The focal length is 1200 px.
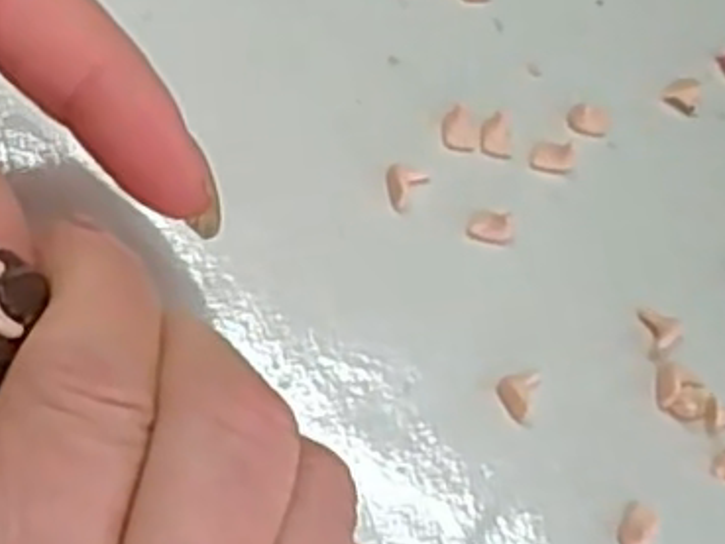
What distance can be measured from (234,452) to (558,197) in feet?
0.315

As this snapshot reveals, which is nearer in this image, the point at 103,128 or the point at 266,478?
the point at 266,478

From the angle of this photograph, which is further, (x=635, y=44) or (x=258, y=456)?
(x=635, y=44)

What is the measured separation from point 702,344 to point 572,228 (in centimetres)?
3.0

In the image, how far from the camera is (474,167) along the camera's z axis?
0.222 metres

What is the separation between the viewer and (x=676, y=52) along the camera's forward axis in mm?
236

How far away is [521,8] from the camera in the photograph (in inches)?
9.25

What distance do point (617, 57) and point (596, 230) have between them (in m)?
0.036

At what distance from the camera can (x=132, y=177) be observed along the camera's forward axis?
175 millimetres

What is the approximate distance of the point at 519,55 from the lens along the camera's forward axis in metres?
0.232

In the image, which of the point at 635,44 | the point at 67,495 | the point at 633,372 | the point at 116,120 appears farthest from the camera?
the point at 635,44

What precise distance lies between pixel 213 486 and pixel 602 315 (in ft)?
0.306

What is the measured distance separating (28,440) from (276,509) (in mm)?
32

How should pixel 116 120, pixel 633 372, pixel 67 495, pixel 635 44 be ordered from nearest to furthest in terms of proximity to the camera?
pixel 67 495 < pixel 116 120 < pixel 633 372 < pixel 635 44

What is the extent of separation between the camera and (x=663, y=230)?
0.732 feet

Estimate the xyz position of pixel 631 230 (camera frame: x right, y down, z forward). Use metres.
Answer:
(0.049, -0.007, 0.223)

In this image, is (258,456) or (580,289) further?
(580,289)

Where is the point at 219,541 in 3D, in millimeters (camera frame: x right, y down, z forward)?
(-17, 33, 146)

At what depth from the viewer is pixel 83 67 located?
0.170 metres

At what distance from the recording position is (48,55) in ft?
0.558

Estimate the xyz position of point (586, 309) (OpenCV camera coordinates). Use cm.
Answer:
(3.9, 0.7, 21.6)

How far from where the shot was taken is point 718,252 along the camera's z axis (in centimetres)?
22.3
